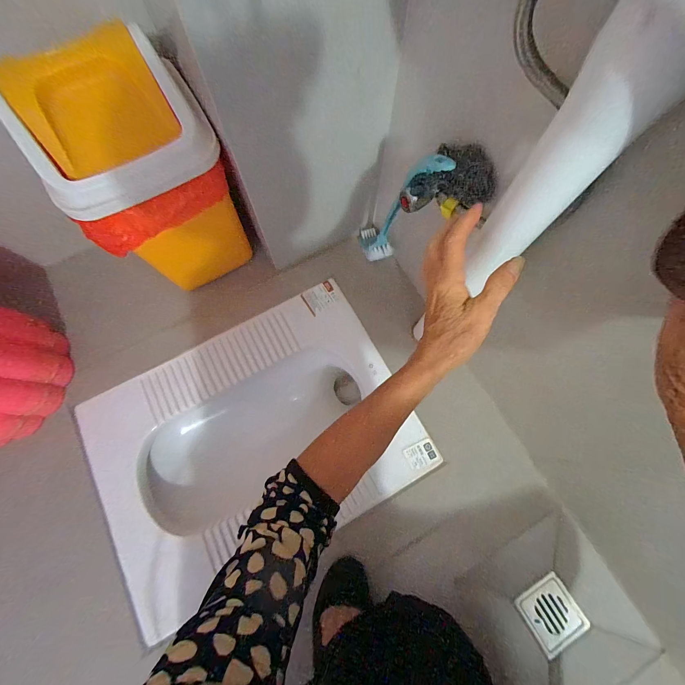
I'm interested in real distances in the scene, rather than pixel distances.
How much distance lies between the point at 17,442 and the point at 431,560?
81.8cm

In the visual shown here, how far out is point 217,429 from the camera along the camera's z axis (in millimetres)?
631

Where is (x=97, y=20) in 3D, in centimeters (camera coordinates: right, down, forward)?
(-37.1, -48.8, 46.0)

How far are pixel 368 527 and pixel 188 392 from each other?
438 millimetres

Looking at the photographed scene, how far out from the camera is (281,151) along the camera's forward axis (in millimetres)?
444

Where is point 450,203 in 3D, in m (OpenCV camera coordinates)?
(0.142, -0.184, 0.401)

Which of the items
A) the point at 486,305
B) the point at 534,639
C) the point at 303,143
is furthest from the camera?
the point at 534,639

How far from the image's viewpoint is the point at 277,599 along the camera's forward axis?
209 millimetres

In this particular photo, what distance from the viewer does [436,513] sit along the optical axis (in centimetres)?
56.6

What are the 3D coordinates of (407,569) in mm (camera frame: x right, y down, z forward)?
(115, 401, 536)

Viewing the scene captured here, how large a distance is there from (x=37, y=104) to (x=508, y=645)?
3.330 ft

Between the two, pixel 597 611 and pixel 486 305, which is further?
pixel 597 611

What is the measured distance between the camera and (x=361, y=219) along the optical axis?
673 mm

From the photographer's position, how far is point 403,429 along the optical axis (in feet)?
1.967

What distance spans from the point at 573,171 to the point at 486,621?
2.238 feet

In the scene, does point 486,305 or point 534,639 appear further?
point 534,639

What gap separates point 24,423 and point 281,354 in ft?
1.629

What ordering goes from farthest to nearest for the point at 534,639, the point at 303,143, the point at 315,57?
the point at 534,639 → the point at 303,143 → the point at 315,57

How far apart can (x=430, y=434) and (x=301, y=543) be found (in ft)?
1.343

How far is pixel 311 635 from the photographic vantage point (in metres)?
0.487

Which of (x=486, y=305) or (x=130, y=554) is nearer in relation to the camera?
(x=486, y=305)

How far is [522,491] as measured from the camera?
57.2cm

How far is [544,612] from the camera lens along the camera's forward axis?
52.8 cm
